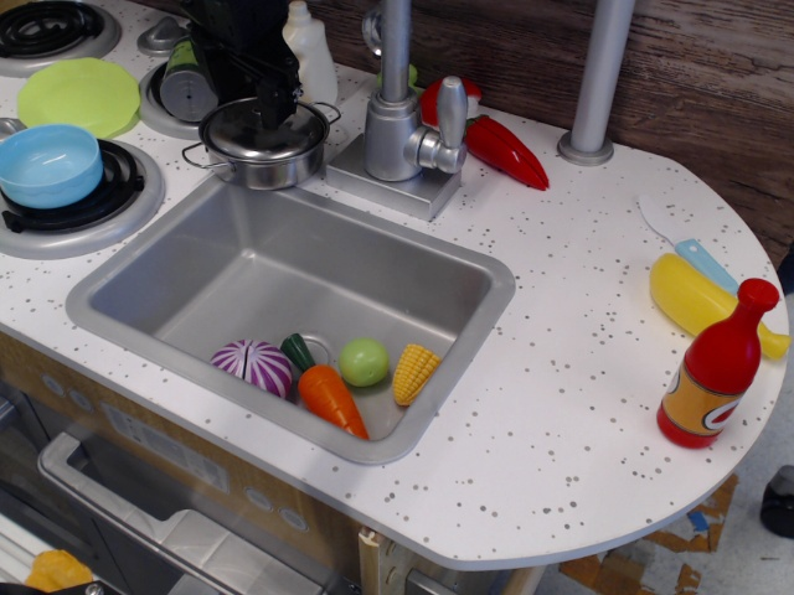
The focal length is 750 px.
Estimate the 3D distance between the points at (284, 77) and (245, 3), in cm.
5.3
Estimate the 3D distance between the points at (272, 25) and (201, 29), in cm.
5.5
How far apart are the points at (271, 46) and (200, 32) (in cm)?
6.2
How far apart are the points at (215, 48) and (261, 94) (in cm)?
5.5
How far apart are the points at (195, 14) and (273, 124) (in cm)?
8.8
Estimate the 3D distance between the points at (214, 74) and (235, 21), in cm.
8.0
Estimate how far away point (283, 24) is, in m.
0.508
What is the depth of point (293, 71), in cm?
48.7
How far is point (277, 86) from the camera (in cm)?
50.2
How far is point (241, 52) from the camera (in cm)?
49.6
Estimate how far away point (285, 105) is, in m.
0.539
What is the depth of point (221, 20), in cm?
48.3
